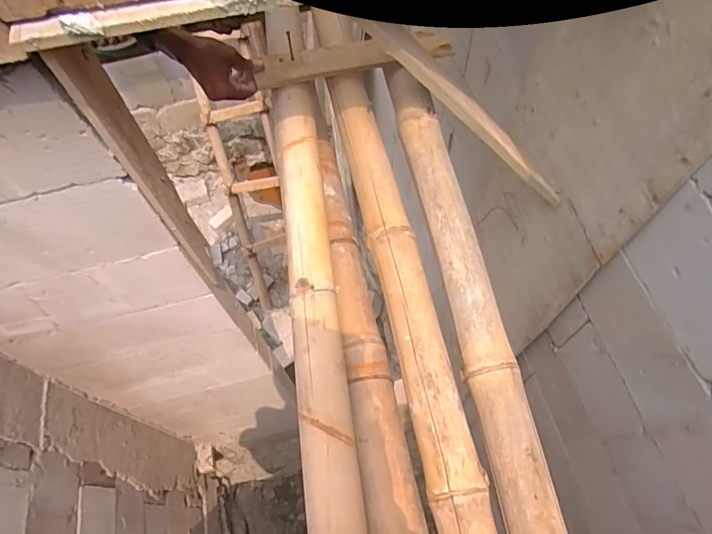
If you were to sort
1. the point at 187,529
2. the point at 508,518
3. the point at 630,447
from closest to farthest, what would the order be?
the point at 508,518, the point at 630,447, the point at 187,529

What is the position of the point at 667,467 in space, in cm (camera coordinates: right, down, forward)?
(55.9, 36.0, 83.8)

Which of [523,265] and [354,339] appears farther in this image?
[523,265]

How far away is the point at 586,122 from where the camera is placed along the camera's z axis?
0.808 meters

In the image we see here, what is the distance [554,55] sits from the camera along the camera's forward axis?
852 millimetres

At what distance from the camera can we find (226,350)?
131.9 centimetres

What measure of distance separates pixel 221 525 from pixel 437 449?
2266mm

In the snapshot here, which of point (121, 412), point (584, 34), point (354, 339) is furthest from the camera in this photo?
point (121, 412)

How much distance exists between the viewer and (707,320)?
669 millimetres

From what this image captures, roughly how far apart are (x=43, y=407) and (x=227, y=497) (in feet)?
5.432

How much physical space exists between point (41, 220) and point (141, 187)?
0.166 m

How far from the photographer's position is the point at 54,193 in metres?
0.686

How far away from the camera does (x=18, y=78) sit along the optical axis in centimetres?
51.9

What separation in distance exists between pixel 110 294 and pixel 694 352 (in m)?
1.037

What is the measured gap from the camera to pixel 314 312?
0.578 metres

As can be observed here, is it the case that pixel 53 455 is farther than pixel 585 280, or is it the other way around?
pixel 53 455

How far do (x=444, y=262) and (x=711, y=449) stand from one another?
1.729ft

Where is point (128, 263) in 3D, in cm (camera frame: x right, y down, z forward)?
(-42.4, -0.6, 87.4)

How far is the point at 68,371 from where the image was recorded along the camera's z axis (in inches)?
47.17

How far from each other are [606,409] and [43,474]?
1.298 meters

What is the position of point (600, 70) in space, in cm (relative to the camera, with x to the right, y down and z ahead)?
(39.0, -31.4, 75.0)

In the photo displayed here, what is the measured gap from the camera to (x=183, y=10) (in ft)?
1.527

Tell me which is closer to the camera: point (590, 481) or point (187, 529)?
point (590, 481)
